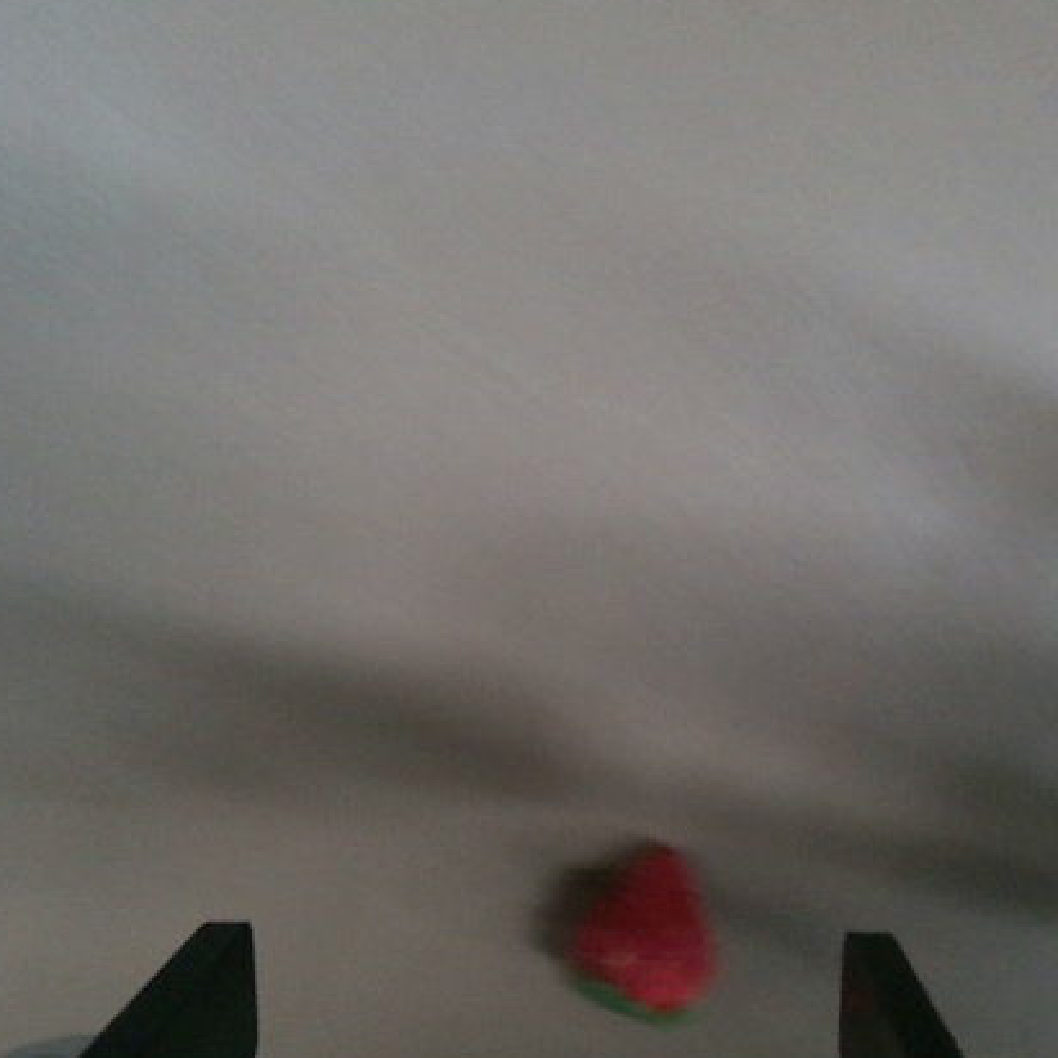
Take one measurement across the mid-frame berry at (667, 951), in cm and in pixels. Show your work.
Real size ≈ 2.9 cm
Endpoints: (601, 897), (708, 985)
Apparent size = √((708 - 601)² + (985 - 897)²) = 139 px
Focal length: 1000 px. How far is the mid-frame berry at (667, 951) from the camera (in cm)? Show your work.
Depth = focal length × real size / apparent size = 1000 × 2.9 / 139 = 20.9 cm
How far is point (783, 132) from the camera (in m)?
0.196
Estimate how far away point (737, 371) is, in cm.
20.6
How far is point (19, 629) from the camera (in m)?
0.202
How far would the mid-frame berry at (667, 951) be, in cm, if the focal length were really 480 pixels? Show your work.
Depth = focal length × real size / apparent size = 480 × 2.9 / 139 = 10.0 cm
